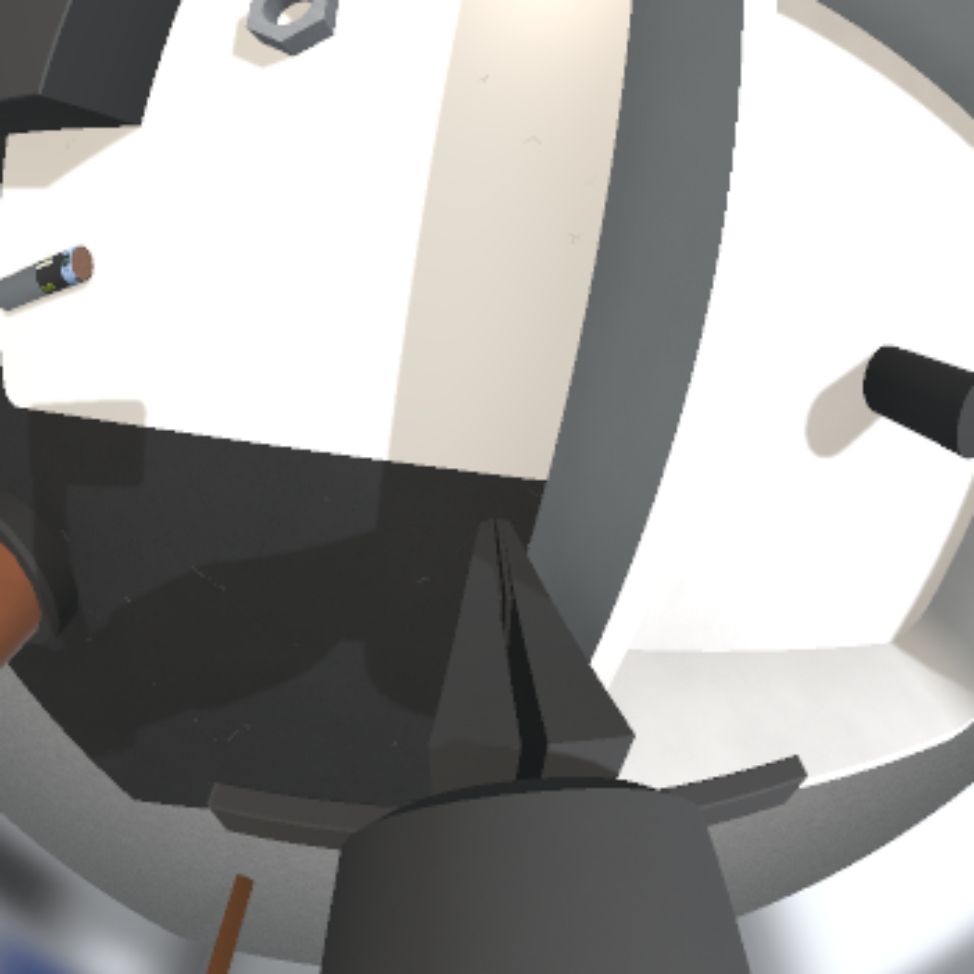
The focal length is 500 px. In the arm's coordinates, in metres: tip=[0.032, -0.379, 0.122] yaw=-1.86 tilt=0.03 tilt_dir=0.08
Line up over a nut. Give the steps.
Nut: pixel (281, 1)
Going straight down, the gripper lands at: (490, 506)
Offset right in the image ≈ -0.065 m
Offset up in the image ≈ 0.181 m
Image right, in the arm's axes = (cos(yaw), sin(yaw)) = (cos(-1.86), sin(-1.86)) = (-0.285, -0.958)
Image up, in the arm's axes = (-sin(yaw), cos(yaw)) = (0.958, -0.285)
Move = offset right × image right + offset up × image up = -0.065 × (-0.285, -0.958) + 0.181 × (0.958, -0.285) = (0.192, 0.011) m
Goal = tip + move = (0.032, -0.379) + (0.192, 0.011) = (0.224, -0.368) m
Length of the move = √(0.192² + 0.011²) = 0.192 m
Lined up to begin with (within 0.02 m)? 0.192 ≥ 0.02, so no
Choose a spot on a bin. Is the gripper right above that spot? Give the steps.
Bin: pixel (861, 253)
Going straight down, the gripper lands at: (490, 506)
Offset right in the image ≈ 0.143 m
Offset up in the image ≈ 0.101 m
Image right, in the arm's axes = (cos(yaw), sin(yaw)) = (cos(-1.86), sin(-1.86)) = (-0.285, -0.958)
Image up, in the arm's axes = (-sin(yaw), cos(yaw)) = (0.958, -0.285)
Move = offset right × image right + offset up × image up = 0.143 × (-0.285, -0.958) + 0.101 × (0.958, -0.285) = (0.056, -0.166) m
Goal = tip + move = (0.032, -0.379) + (0.056, -0.166) = (0.088, -0.545) m
Length of the move = √(0.056² + (-0.166)²) = 0.175 m
Lined up (within 0.02 m)? 0.175 ≥ 0.02, so no
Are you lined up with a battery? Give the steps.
Battery: pixel (45, 278)
Going straight down, the gripper lands at: (490, 506)
Offset right in the image ≈ -0.161 m
Offset up in the image ≈ 0.096 m
Image right, in the arm's axes = (cos(yaw), sin(yaw)) = (cos(-1.86), sin(-1.86)) = (-0.285, -0.958)
Image up, in the arm's axes = (-sin(yaw), cos(yaw)) = (0.958, -0.285)
Move = offset right × image right + offset up × image up = -0.161 × (-0.285, -0.958) + 0.096 × (0.958, -0.285) = (0.138, 0.127) m
Goal = tip + move = (0.032, -0.379) + (0.138, 0.127) = (0.170, -0.252) m
Length of the move = √(0.138² + 0.127²) = 0.188 m
Lined up (within 0.02 m)? 0.188 ≥ 0.02, so no
